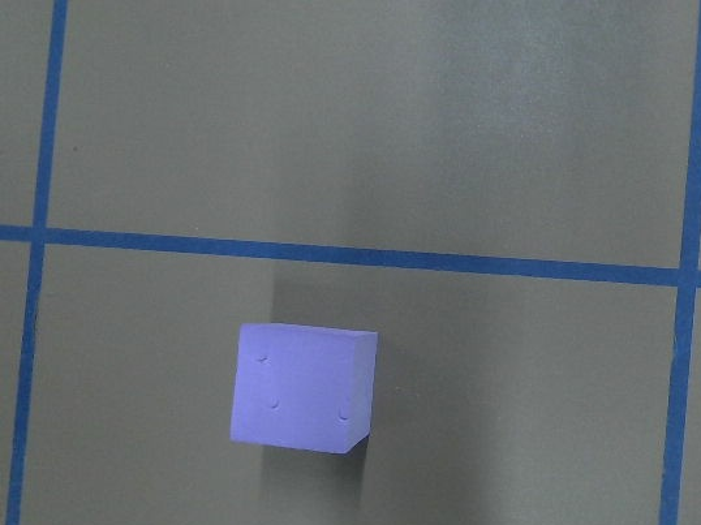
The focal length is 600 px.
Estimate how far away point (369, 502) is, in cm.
35.7
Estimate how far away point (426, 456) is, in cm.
35.3
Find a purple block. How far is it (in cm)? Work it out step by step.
Pixel: (301, 388)
Edge pixels: (235, 382), (373, 394)
Size in the image = √((373 - 235)² + (394 - 382)²) = 139 px
Actual size ≈ 7.7 cm
Distance = focal length × actual size / size in the image = 600 × 7.7 / 139 = 33.2 cm
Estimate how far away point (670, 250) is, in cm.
33.7
